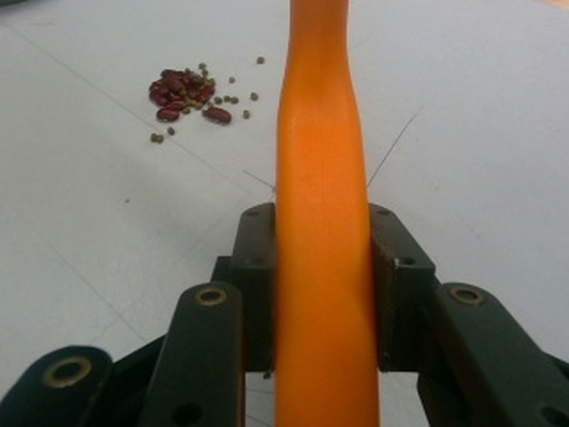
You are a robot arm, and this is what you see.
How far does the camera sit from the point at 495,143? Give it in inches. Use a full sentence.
The point at 495,143 has a depth from the camera of 9.5 in.
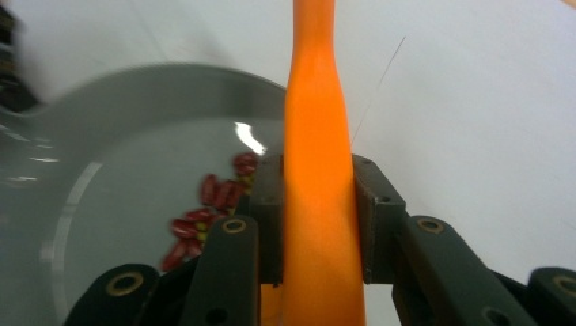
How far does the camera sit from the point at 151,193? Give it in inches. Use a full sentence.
The point at 151,193 has a depth from the camera of 6.5 in.
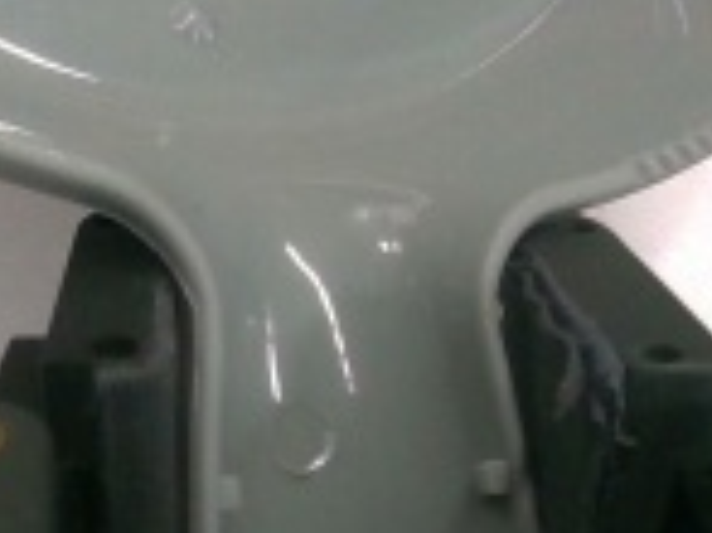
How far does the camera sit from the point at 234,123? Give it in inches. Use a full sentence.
The point at 234,123 has a depth from the camera of 4.5 in.
